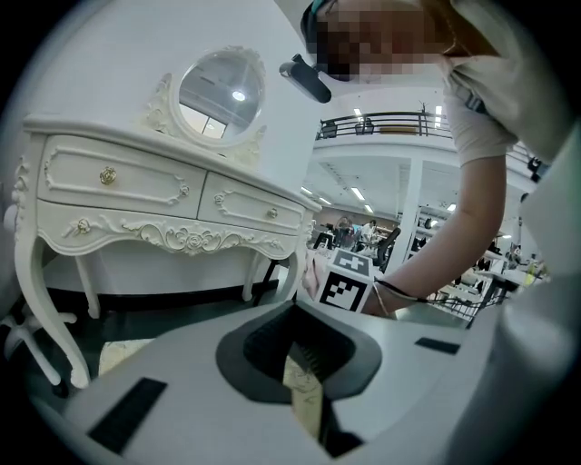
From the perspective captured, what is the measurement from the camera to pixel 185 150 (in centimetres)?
21.3

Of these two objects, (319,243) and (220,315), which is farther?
(319,243)

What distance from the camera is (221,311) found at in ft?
2.483

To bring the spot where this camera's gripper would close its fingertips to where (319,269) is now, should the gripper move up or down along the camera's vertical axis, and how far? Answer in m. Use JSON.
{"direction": "down", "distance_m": 0.135}

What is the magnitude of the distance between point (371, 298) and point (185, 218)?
0.402 meters

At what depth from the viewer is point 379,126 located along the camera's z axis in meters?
2.283

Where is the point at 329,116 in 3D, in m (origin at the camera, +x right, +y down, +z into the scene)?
(1.377, -4.112, 3.861)

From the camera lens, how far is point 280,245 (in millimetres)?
487

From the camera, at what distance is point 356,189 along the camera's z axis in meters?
4.251

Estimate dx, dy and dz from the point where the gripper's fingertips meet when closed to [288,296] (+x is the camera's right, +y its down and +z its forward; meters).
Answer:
(-0.021, 0.268, 0.543)

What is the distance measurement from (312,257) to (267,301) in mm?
599

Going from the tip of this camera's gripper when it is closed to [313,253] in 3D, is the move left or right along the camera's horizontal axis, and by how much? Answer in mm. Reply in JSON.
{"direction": "right", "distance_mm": 115}

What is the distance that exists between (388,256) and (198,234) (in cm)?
272.4

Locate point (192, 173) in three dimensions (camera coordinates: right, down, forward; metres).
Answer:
(-0.219, -0.132, 0.253)

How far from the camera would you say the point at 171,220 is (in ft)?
0.801

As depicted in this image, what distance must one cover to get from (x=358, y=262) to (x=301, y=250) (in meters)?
0.447

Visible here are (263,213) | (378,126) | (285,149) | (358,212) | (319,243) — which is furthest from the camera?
(358,212)

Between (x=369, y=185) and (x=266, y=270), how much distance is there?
4391 mm

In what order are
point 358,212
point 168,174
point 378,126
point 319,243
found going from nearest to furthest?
point 168,174, point 319,243, point 378,126, point 358,212

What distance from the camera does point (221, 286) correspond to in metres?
0.833

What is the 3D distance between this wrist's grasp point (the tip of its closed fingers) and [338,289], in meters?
0.074

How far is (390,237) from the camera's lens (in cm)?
163.1

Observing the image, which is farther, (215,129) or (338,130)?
(338,130)

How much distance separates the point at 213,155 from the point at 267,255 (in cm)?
33.7

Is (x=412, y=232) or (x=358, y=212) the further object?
(x=358, y=212)

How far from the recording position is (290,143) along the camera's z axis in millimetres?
887

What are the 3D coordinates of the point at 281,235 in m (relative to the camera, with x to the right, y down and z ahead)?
(-0.032, 0.009, 0.482)
